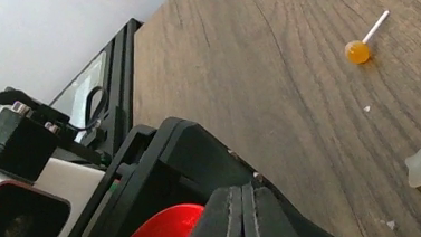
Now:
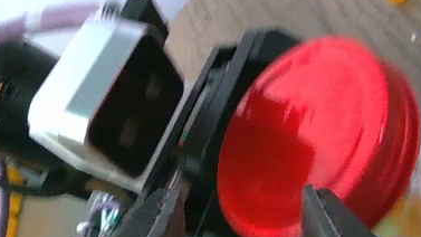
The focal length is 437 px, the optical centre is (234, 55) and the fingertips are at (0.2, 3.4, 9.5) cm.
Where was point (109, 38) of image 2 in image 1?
out of view
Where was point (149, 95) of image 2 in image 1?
out of view
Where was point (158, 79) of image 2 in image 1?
[26, 219]
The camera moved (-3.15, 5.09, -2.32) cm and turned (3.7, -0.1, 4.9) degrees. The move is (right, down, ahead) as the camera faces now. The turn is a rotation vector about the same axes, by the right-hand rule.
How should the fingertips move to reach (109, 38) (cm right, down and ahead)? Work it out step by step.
Same point in image 1: out of view, so can't triangulate
Depth by eye ~ 13.4 cm
Right of the camera = (x - centre x) * depth / focal length = (109 - 234) * 13.4 / 437 = -3.8 cm
Down from the camera = (y - centre y) * depth / focal length = (38 - 55) * 13.4 / 437 = -0.5 cm
Offset = (right, down, depth) - fingertips = (-3.8, -0.5, 13.4) - (0.2, 3.4, 9.5) = (-4.0, -3.9, 3.9) cm
Between the fingers? no
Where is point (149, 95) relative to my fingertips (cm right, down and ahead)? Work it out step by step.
Same point in image 1: out of view, so can't triangulate
Depth by eye ~ 14.4 cm
Right of the camera = (x - centre x) * depth / focal length = (149 - 234) * 14.4 / 437 = -2.8 cm
Down from the camera = (y - centre y) * depth / focal length = (95 - 55) * 14.4 / 437 = 1.3 cm
Offset = (right, down, depth) - fingertips = (-2.8, 1.3, 14.4) - (0.2, 3.4, 9.5) = (-3.0, -2.1, 4.9) cm
Between the fingers? no
